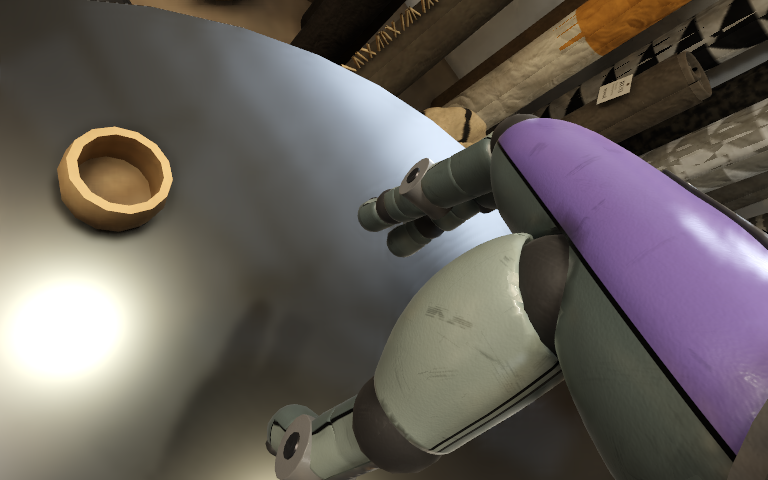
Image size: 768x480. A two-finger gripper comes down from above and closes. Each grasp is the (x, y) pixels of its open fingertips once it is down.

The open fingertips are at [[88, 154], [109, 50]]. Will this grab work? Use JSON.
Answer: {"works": false, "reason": "finger_hits_object"}

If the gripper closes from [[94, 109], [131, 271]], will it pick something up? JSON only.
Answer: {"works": true}

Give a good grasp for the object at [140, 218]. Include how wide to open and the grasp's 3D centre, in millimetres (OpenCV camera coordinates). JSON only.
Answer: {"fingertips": [[35, 152], [182, 216]], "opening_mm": 68, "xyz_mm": [-132, -26, 234]}

